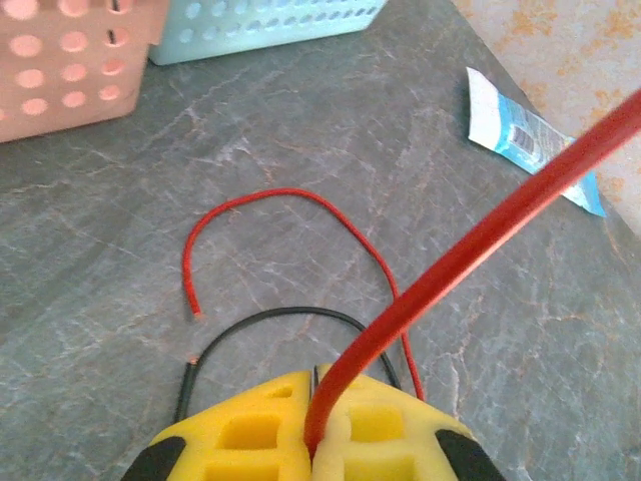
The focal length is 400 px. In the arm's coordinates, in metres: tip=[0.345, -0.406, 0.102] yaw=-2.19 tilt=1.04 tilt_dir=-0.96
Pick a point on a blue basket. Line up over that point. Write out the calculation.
Blue basket: at (203, 29)
Spot straight below the gripper: (221, 415)
Error right in the image ≈ -0.040 m
Error up in the image ≈ 0.180 m
Image right, in the arm's axes = (cos(yaw), sin(yaw)) = (cos(-2.19), sin(-2.19)) = (-0.580, -0.814)
Image up, in the arm's axes = (-sin(yaw), cos(yaw)) = (0.814, -0.580)
Move = error right * image right + error up * image up = -0.040 * (-0.580, -0.814) + 0.180 * (0.814, -0.580) = (0.170, -0.072) m
Goal = tip + move = (0.345, -0.406) + (0.170, -0.072) = (0.515, -0.478) m
Length of the move = sqrt(0.170^2 + (-0.072)^2) = 0.185 m
Lined up to begin with (within 0.02 m)? 0.185 >= 0.02, so no
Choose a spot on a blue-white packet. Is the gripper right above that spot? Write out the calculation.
Blue-white packet: at (504, 127)
Spot straight below the gripper: (221, 415)
Error right in the image ≈ 0.210 m
Error up in the image ≈ 0.229 m
Image right, in the arm's axes = (cos(yaw), sin(yaw)) = (cos(-2.19), sin(-2.19)) = (-0.580, -0.814)
Image up, in the arm's axes = (-sin(yaw), cos(yaw)) = (0.814, -0.580)
Move = error right * image right + error up * image up = 0.210 * (-0.580, -0.814) + 0.229 * (0.814, -0.580) = (0.065, -0.304) m
Goal = tip + move = (0.345, -0.406) + (0.065, -0.304) = (0.410, -0.710) m
Length of the move = sqrt(0.065^2 + (-0.304)^2) = 0.311 m
Lined up (within 0.02 m)? 0.311 >= 0.02, so no
